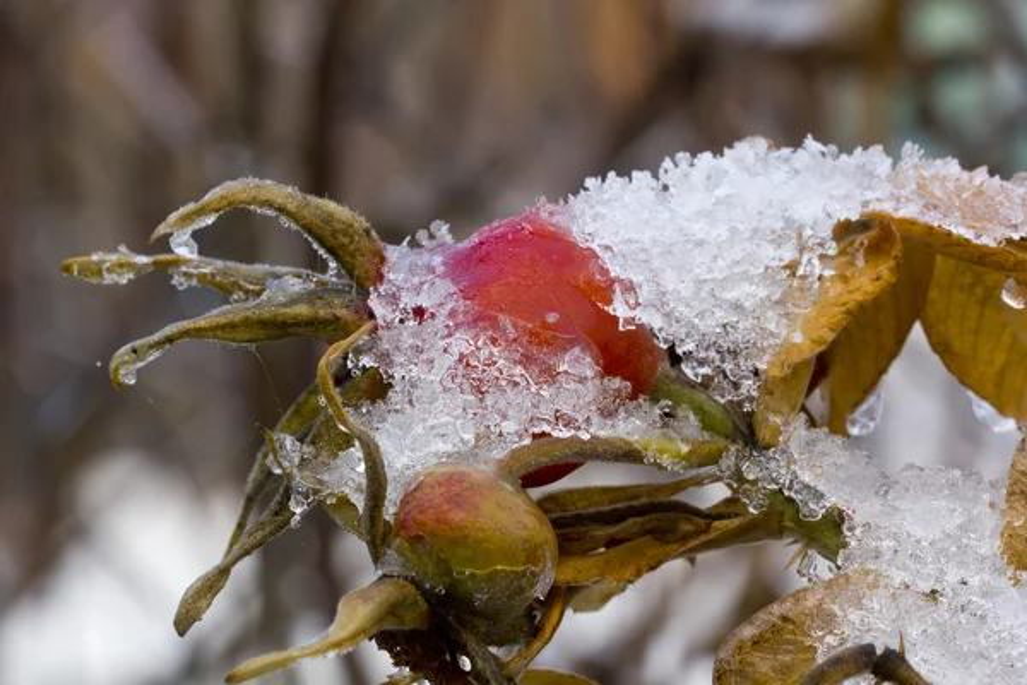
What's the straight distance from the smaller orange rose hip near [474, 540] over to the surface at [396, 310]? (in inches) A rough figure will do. 1 in or so.
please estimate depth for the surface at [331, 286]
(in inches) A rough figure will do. I'd say 5 in.
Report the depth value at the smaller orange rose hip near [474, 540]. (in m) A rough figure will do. Roughly 0.12 m from the viewpoint.
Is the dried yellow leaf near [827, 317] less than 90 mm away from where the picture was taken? no
